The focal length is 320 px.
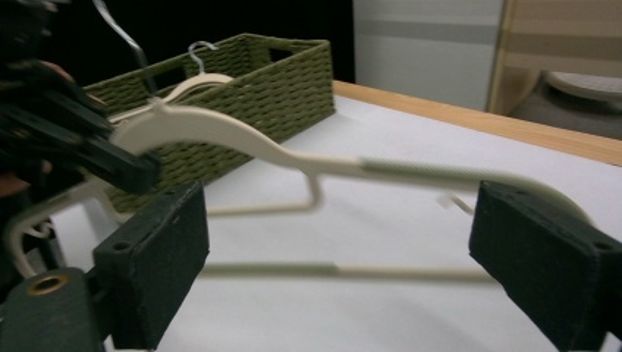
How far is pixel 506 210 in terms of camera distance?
0.083 metres

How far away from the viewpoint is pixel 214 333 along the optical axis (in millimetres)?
264

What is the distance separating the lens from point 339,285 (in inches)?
11.14

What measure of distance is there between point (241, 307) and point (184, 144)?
0.219 m

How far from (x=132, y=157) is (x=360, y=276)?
0.206 meters

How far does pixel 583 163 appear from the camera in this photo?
355 mm

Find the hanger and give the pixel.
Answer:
(242, 135)

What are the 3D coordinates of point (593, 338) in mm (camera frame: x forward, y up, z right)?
(65, -33, 58)

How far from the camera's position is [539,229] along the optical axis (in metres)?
0.073

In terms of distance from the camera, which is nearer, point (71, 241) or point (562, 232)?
point (562, 232)

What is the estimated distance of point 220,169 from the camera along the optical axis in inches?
17.57

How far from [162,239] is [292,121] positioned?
44.4 centimetres

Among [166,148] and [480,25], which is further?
[480,25]

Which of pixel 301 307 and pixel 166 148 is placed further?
pixel 166 148

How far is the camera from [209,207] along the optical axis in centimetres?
40.4

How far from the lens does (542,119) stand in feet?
4.940

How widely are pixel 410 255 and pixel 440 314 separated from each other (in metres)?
0.060

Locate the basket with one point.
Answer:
[242, 75]

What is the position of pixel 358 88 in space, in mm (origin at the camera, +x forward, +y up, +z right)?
(675, 184, 102)
